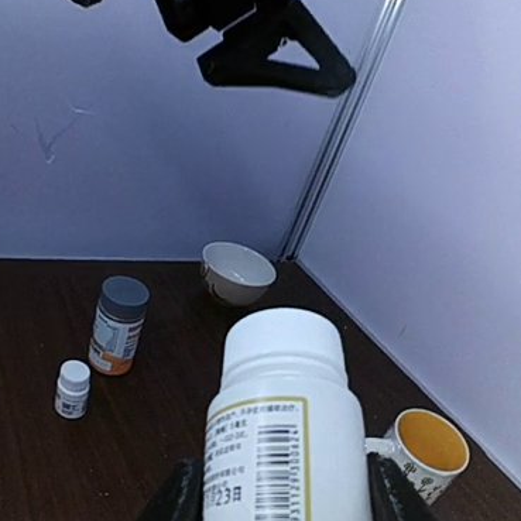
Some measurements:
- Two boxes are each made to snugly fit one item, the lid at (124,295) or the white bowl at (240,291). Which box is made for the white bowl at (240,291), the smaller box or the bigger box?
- The bigger box
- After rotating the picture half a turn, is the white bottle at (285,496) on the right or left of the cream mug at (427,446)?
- Right
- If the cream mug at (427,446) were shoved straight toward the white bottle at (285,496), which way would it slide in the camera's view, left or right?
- Left
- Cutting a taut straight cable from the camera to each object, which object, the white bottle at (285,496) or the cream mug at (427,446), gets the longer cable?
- The cream mug
